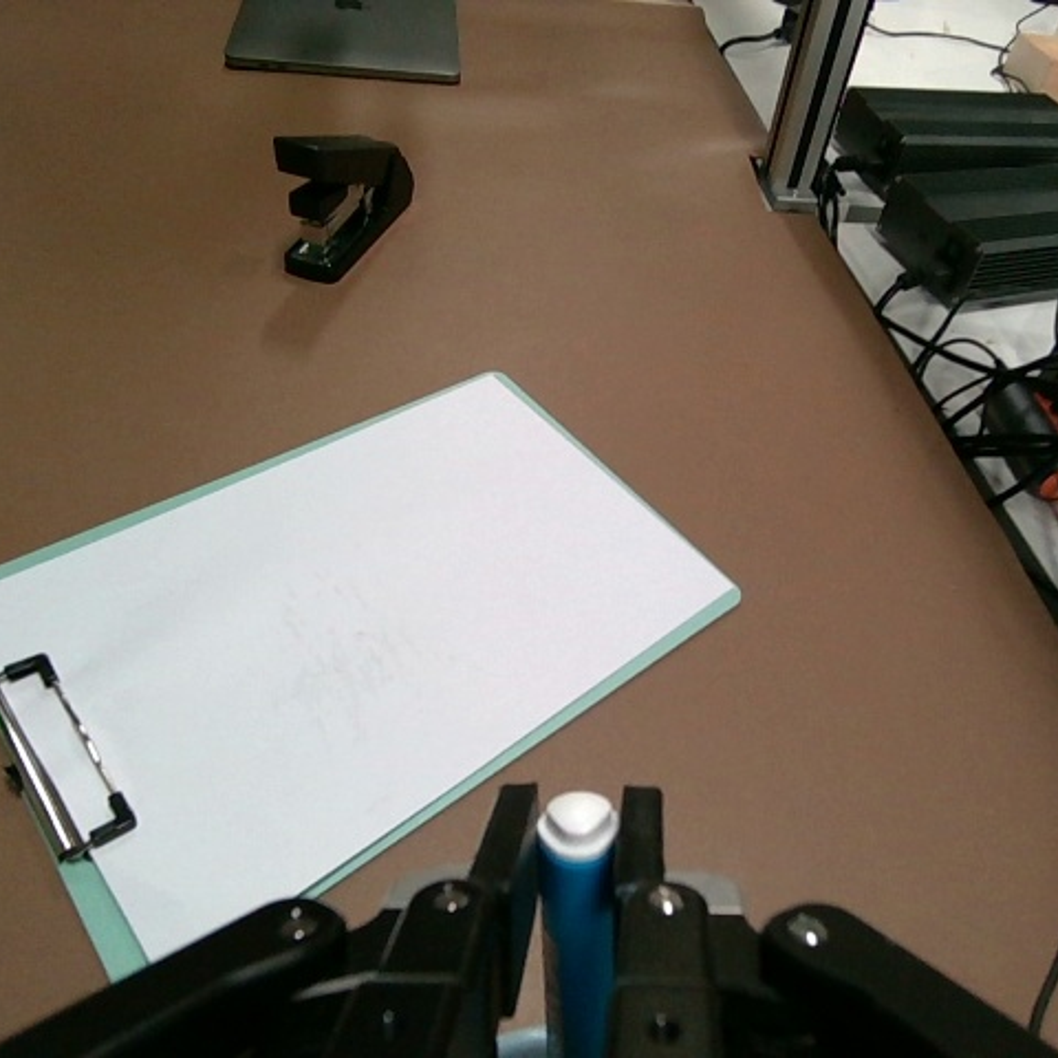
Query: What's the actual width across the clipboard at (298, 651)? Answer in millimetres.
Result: 300 mm.
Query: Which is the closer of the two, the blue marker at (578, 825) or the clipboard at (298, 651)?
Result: The blue marker.
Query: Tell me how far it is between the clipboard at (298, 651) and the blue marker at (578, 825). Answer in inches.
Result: 11.0 in.
